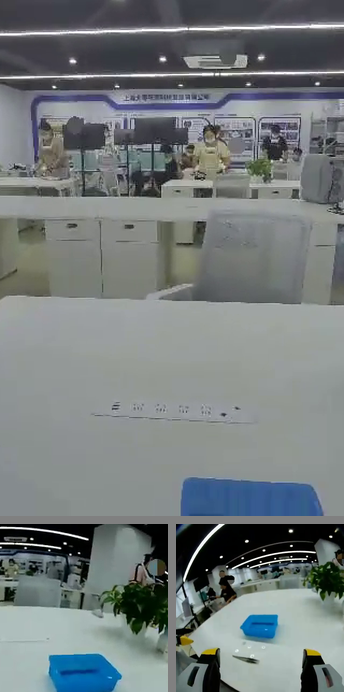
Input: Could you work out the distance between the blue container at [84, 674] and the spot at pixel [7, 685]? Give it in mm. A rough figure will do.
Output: 221 millimeters
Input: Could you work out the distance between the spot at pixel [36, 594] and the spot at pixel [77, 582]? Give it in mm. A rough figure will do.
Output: 1763 millimeters
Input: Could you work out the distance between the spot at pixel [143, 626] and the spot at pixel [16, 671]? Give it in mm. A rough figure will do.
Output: 587 millimeters
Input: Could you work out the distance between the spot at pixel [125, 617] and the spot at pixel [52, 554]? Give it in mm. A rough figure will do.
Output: 5356 millimeters
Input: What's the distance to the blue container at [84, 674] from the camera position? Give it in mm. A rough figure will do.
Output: 438 millimeters
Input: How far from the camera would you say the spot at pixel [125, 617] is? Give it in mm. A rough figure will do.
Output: 802 millimeters
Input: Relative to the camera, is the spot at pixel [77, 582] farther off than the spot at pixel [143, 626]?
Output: Yes
